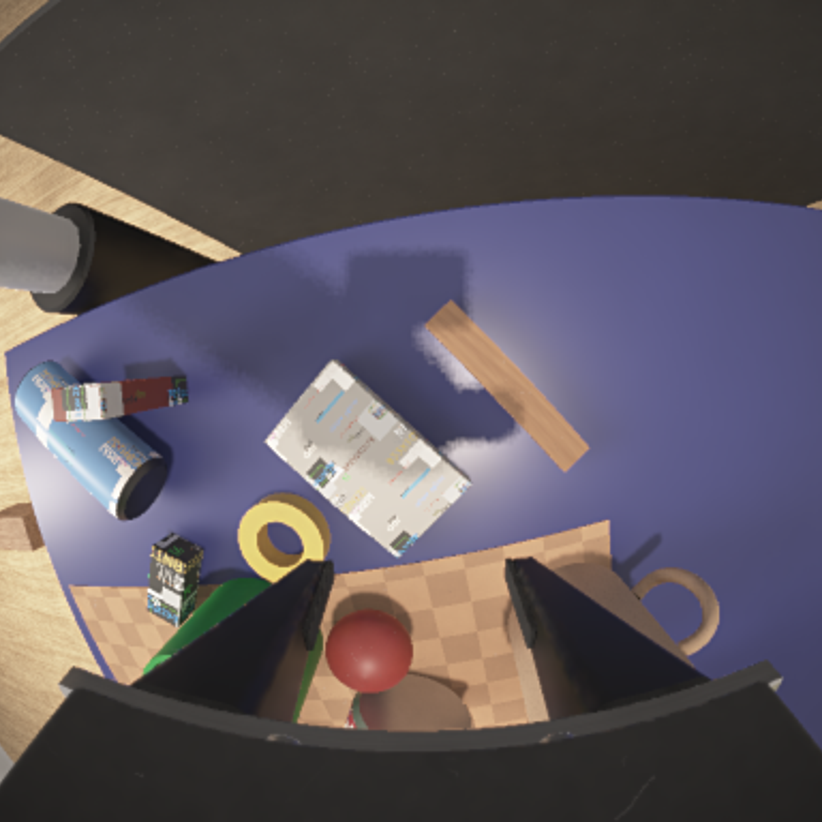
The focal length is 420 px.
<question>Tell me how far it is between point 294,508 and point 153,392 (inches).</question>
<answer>4.3</answer>
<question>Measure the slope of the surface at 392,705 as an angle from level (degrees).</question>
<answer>90</answer>
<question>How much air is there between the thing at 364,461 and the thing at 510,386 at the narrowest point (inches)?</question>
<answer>1.7</answer>
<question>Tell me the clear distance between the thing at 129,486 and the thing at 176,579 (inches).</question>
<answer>0.8</answer>
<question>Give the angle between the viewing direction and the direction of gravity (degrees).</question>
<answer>7</answer>
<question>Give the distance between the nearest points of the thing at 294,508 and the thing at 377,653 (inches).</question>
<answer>1.3</answer>
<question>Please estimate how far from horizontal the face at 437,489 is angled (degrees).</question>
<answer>0</answer>
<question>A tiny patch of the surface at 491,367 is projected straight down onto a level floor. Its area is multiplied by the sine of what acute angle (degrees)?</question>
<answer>90</answer>
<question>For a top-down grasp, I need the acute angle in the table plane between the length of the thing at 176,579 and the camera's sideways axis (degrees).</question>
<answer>70</answer>
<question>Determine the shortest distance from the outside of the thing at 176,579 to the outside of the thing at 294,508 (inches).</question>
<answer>1.7</answer>
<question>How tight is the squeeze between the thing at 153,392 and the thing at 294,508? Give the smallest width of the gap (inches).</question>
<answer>3.2</answer>
